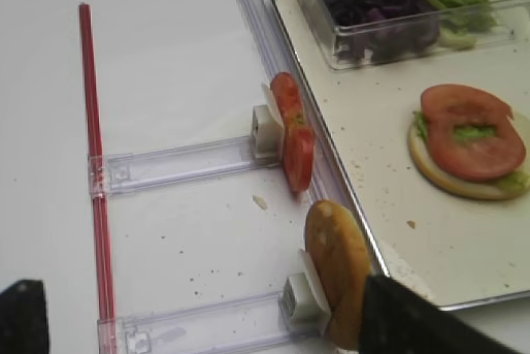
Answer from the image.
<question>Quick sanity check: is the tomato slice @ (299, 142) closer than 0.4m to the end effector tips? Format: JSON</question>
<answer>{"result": true}</answer>
